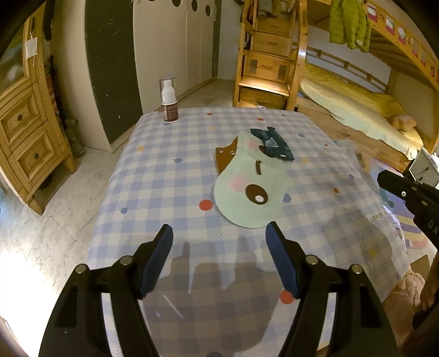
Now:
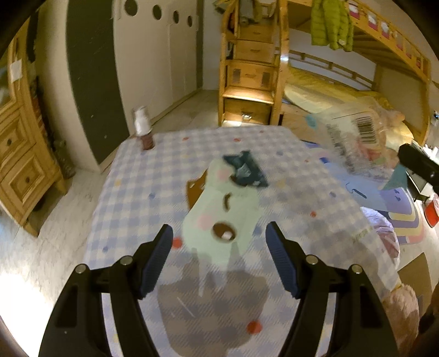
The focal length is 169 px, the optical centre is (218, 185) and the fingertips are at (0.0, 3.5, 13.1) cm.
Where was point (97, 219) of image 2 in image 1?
[115, 183]
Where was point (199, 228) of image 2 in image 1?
[231, 189]
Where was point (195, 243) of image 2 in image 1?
[227, 204]
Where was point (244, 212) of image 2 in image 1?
[274, 179]
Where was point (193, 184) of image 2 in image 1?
[223, 150]
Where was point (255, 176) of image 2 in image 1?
[282, 149]
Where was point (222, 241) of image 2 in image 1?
[255, 202]
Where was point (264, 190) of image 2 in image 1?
[290, 163]
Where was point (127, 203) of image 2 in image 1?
[151, 166]
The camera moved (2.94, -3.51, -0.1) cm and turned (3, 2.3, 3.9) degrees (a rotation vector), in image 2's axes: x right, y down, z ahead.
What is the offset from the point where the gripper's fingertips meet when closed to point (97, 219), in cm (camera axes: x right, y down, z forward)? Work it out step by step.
In image 1: (115, 183)
Lens distortion: too large to triangulate
Depth by eye ≈ 20.4 cm
Right of the camera ≈ -18.4 cm
Down from the camera ≈ 5.1 cm
Offset = (right, down, depth) - fingertips = (-18.4, 5.1, 20.4) - (0.0, 3.5, 13.1) = (-18.4, 1.6, 7.3) cm
Between the fingers? no
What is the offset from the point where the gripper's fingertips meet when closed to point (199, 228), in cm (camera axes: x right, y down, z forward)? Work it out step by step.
In image 1: (231, 189)
Lens distortion: small
Without the rotation = (231, 189) rotated by (-3, -2.3, -3.9) degrees = (225, 197)
Parallax in y = 197 - 228 = -31 px
Pixels from centre = 197 - 185 = 12 px
Depth = (focal length · move down - pixels from centre · move ahead) / parallax = (169 · (-3.51) - 12 · (-0.1)) / (-31) = (-593.19 - (-1.2)) / (-31) = -591.99 / (-31) = 19.1 cm
Right of the camera ≈ -2.3 cm
Down from the camera ≈ 4.9 cm
Offset = (right, down, depth) - fingertips = (-2.3, 4.9, 19.1) - (0.0, 3.5, 13.1) = (-2.3, 1.4, 6.0) cm
Between the fingers? no
